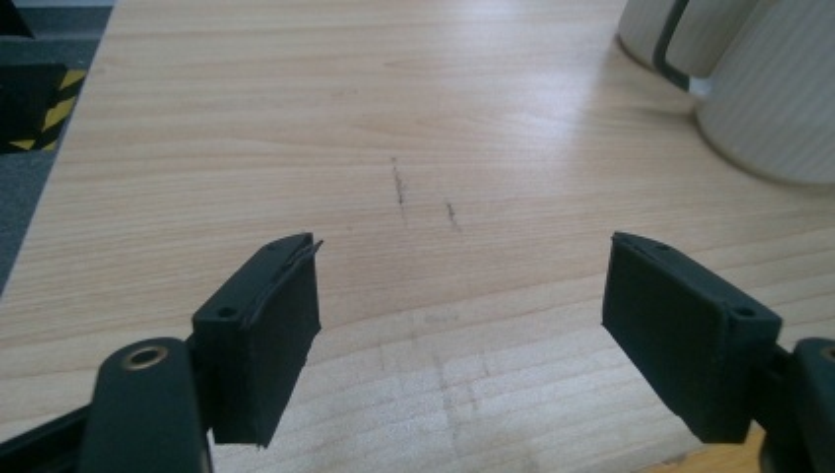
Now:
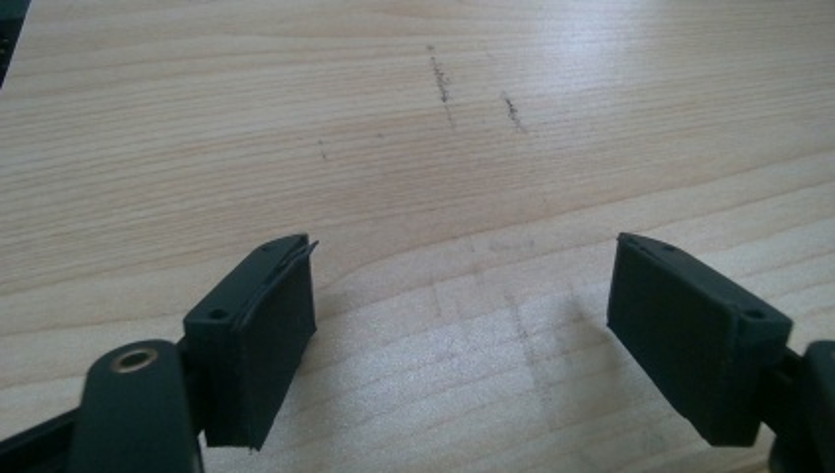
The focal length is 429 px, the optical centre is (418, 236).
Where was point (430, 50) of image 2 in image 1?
[393, 161]
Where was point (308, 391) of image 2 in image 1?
[280, 423]
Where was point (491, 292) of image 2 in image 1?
[423, 353]
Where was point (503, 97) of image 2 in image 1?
[445, 202]
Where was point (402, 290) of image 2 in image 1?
[357, 349]
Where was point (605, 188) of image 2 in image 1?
[514, 277]
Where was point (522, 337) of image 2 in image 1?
[443, 388]
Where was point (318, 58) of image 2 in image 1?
[305, 162]
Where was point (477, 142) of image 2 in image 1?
[422, 237]
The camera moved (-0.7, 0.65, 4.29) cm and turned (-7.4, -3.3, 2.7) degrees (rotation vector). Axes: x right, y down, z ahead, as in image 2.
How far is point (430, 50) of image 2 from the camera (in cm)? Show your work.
Same point in image 1: (393, 161)
Lens distortion: small
Corrected for the turn = (393, 161) rotated by (7.4, 3.3, -2.7) degrees = (412, 103)
Parallax in y = 103 - 50 = 53 px
Pixels from centre = 103 - 236 = -133 px
Depth = (focal length · move down - pixels from centre · move ahead) / parallax = (429 · 0.65 - (-133) · 4.29) / 53 = (278.85 - (-570.57)) / 53 = 849.42 / 53 = 16.0 cm
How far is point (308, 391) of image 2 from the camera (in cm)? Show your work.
Same point in image 1: (280, 423)
Lens distortion: small
Corrected for the turn = (280, 423) rotated by (7.4, 3.3, -2.7) degrees = (320, 363)
Parallax in y = 363 - 391 = -28 px
Pixels from centre = 363 - 236 = 127 px
Depth = (focal length · move down - pixels from centre · move ahead) / parallax = (429 · 0.65 - 127 · 4.29) / (-28) = (278.85 - 544.83) / (-28) = -265.98 / (-28) = 9.5 cm
